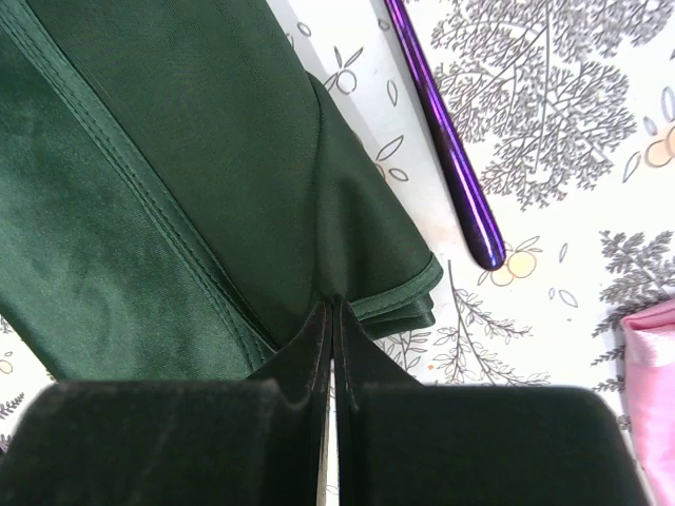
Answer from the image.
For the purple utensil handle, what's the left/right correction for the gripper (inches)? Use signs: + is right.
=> +2.0
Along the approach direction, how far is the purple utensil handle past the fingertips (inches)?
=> 0.6
